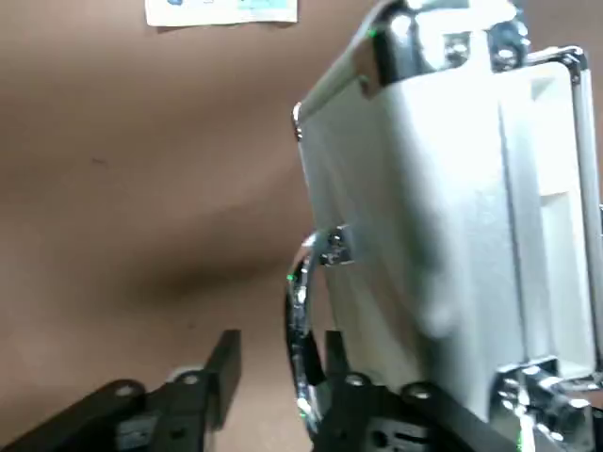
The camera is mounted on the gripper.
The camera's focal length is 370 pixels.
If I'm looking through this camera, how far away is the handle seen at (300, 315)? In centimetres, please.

Approximately 14.7 centimetres.

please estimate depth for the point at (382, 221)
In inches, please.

Approximately 5.5 inches.

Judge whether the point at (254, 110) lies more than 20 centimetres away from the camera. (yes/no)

Yes.

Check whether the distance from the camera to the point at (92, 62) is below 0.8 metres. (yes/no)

Yes.

